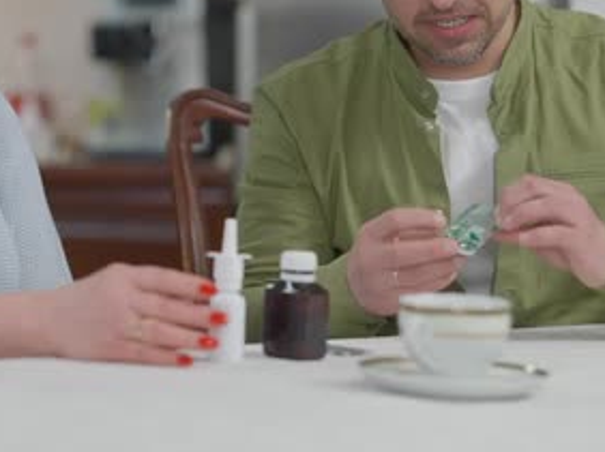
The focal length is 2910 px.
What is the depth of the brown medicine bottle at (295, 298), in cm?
223.1
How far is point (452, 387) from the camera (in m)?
2.056
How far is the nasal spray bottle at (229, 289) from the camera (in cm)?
220.9
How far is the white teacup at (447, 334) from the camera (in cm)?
205.8
